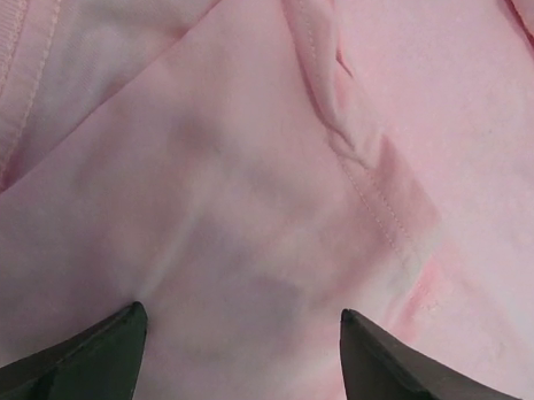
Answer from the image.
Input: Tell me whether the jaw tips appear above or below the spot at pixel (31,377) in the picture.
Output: above
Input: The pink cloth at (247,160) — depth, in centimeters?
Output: 15.1cm
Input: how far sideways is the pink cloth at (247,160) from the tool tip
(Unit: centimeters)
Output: 0.2cm to the right
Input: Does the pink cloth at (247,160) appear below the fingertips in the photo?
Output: no
